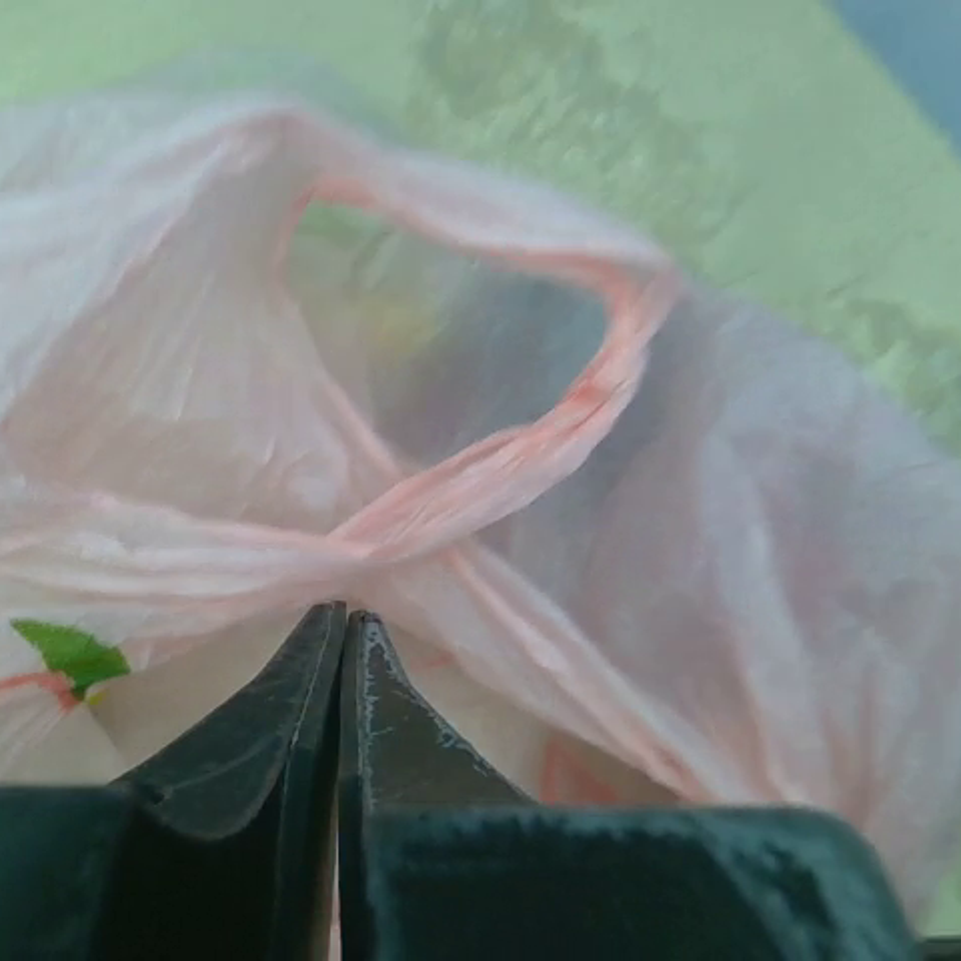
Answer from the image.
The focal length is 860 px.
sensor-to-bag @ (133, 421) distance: 25.7 centimeters
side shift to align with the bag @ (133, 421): 6.9 centimeters left
